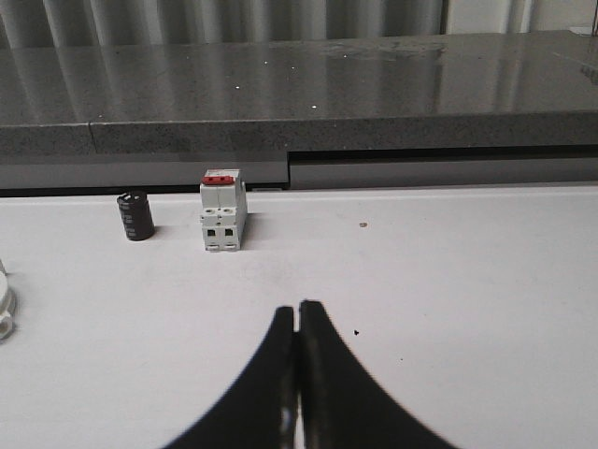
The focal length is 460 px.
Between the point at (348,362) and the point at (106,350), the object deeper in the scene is the point at (106,350).
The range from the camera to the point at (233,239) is 463 mm.
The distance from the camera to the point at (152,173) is 582 mm.
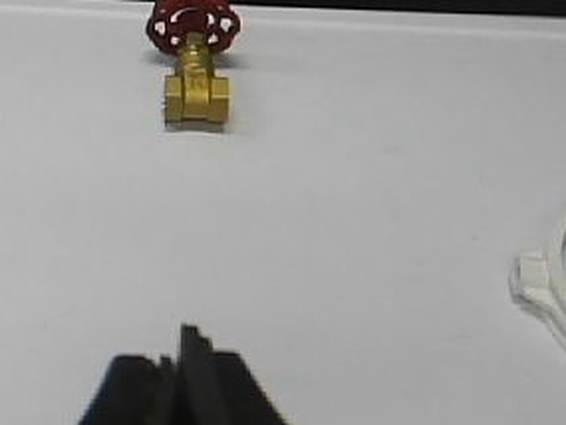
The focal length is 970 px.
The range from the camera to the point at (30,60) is 531 mm.
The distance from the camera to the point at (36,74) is 524 mm.
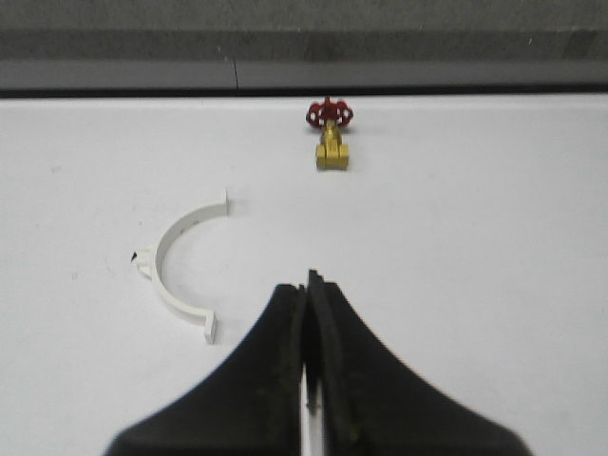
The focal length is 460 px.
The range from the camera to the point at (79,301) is 396 mm.
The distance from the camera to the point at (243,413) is 65 mm.
